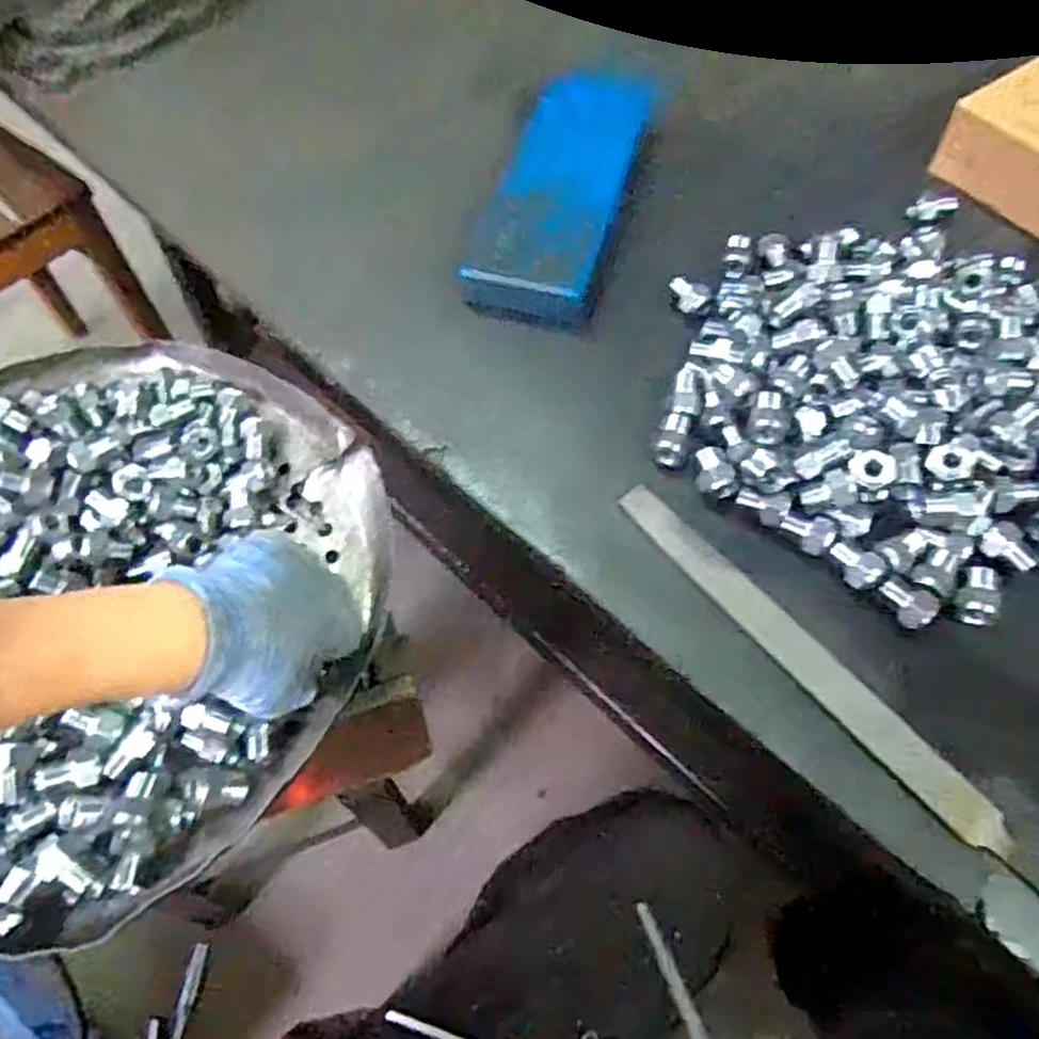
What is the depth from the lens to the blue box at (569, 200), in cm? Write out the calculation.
Edge pixels: (593, 72), (516, 320)
True size parallel to the image plane ~ 19.4 cm
Size in pixels = sqrt((593 - 516)**2 + (320 - 72)**2) = 260 px
Focal length ~ 810 px
Depth = focal length * true size / size in pixels = 810 * 19.4 / 260 = 60.4 cm
